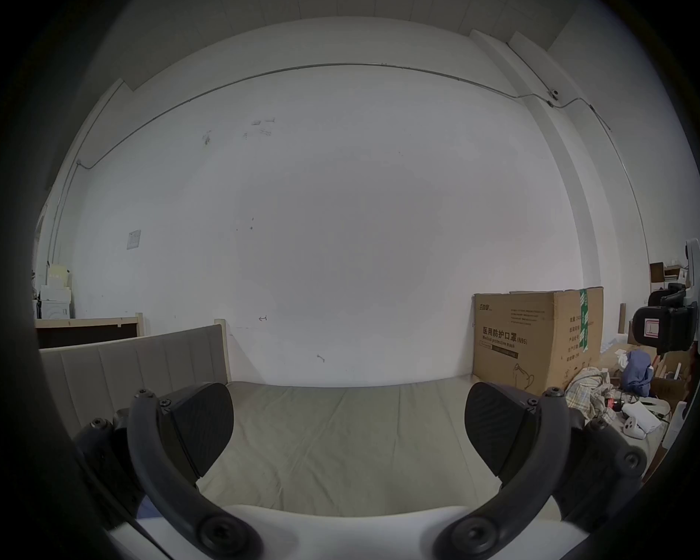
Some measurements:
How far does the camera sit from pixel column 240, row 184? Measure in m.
The camera is separated from pixel column 240, row 184 by 1.21 m.
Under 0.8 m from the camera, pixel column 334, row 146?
No
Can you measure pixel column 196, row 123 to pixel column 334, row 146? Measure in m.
From pixel column 196, row 123 to pixel column 334, row 146 it is 1.50 m.
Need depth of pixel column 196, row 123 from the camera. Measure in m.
Pixel column 196, row 123 is at a depth of 1.28 m.
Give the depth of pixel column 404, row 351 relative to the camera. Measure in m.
From where the picture was taken, pixel column 404, row 351 is about 1.12 m away.
